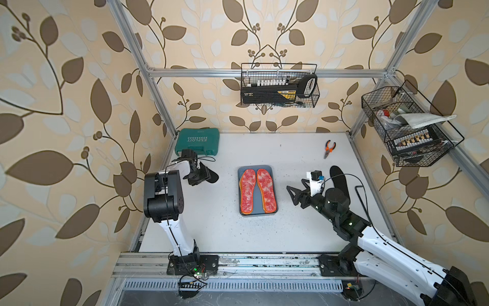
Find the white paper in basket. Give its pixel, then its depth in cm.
(414, 120), 65.3 cm
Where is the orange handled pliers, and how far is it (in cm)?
(328, 149), 113.1 cm
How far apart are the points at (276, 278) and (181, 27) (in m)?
1.10
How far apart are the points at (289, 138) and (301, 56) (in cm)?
49.0
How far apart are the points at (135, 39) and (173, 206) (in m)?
0.78
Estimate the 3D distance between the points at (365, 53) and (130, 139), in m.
1.15
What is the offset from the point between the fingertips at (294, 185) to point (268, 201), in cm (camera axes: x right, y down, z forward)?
-9.4, 10.3, 12.4
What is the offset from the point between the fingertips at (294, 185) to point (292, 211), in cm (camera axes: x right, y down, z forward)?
1.8, 14.5, 11.8
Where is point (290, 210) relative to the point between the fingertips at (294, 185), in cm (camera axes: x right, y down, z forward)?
0.9, 14.6, 12.4
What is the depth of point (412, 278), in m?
0.46
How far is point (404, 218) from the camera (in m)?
0.84
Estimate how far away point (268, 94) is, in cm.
84.7
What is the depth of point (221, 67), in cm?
93.2
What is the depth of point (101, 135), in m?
0.68
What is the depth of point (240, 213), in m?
0.88
